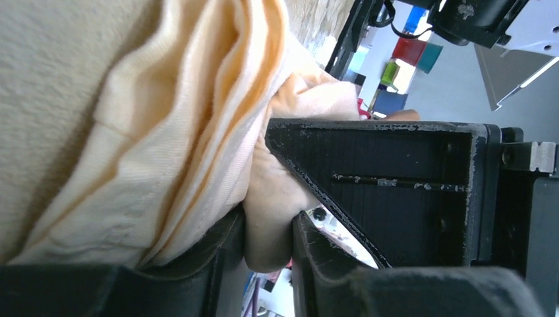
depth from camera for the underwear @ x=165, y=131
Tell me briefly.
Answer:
Maybe 6.4 centimeters.
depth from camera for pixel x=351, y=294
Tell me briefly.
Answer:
It's 3.6 centimeters away.
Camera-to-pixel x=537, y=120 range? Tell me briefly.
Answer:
It's 251.5 centimeters away.
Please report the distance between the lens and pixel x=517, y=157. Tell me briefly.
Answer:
Somewhere near 9.3 centimeters.
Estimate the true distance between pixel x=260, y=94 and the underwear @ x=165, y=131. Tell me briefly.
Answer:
The distance is about 3.6 centimeters.
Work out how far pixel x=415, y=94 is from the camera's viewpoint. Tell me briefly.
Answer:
I'd say 257.6 centimeters.
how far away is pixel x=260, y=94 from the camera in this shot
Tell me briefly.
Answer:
It's 9.1 centimeters away.
